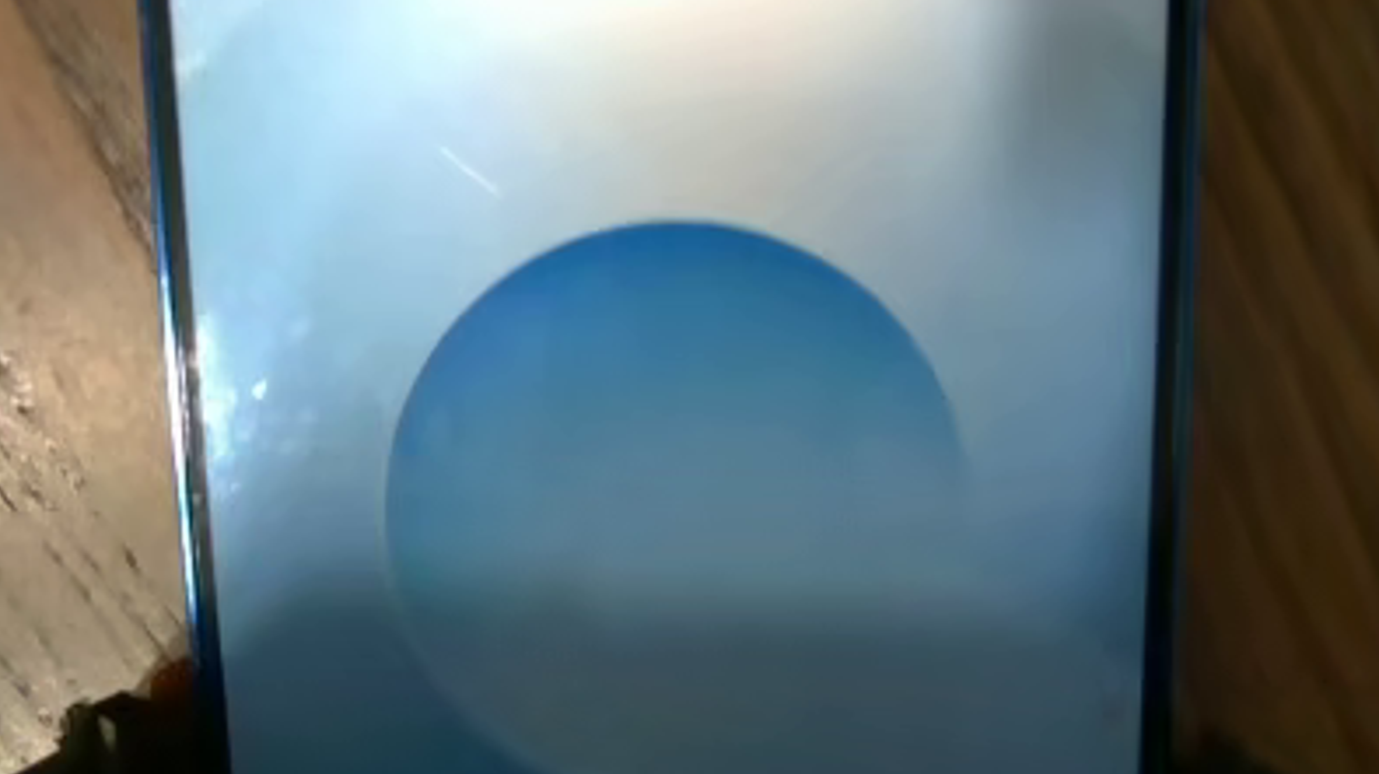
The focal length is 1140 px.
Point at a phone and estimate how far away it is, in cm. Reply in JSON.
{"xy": [673, 113], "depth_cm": 8.0}
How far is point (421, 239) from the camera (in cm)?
8.2
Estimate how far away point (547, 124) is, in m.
0.08
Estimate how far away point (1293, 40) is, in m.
0.09
